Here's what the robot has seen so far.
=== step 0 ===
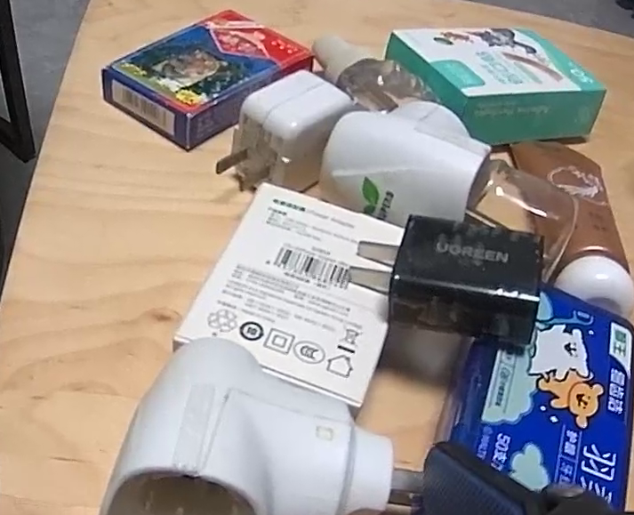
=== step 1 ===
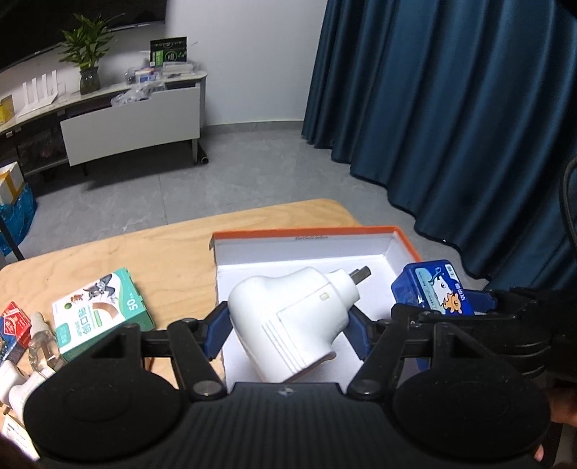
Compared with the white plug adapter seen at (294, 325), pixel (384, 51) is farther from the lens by 84.1 centimeters.
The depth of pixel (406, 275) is 20.6 centimeters.
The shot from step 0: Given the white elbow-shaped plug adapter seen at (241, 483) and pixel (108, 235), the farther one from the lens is pixel (108, 235).
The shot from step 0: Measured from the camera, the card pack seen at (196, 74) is 29.5 centimeters away.
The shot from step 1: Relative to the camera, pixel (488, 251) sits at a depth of 83.1 centimeters.
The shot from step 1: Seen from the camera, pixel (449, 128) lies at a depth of 83.7 centimeters.
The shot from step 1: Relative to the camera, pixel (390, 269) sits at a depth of 34.0 centimeters.
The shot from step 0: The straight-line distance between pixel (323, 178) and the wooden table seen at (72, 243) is 9.8 centimeters.
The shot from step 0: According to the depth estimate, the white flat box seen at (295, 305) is 20.3 centimeters from the camera.
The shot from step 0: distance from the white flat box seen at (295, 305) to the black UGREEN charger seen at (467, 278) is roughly 5.3 centimeters
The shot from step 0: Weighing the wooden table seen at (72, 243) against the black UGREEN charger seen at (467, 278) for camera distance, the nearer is the black UGREEN charger.
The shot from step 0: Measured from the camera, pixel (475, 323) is 19.5 centimeters away.
